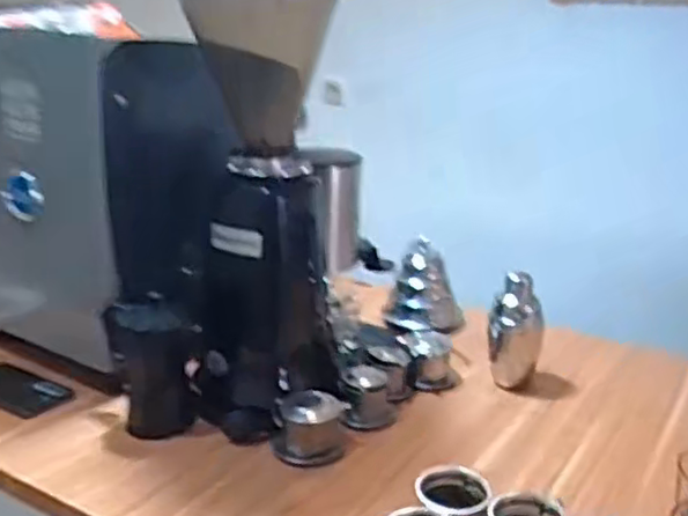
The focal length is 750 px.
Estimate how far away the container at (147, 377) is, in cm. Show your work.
Opposite edges: (143, 302), (169, 437)
Actual span: about 18.2 cm
Apparent span = sqrt((169 - 143)^2 + (437 - 302)^2) = 137 px
Distance from the camera = focal length * actual span / apparent span = 750 * 18.2 / 137 = 99.6 cm
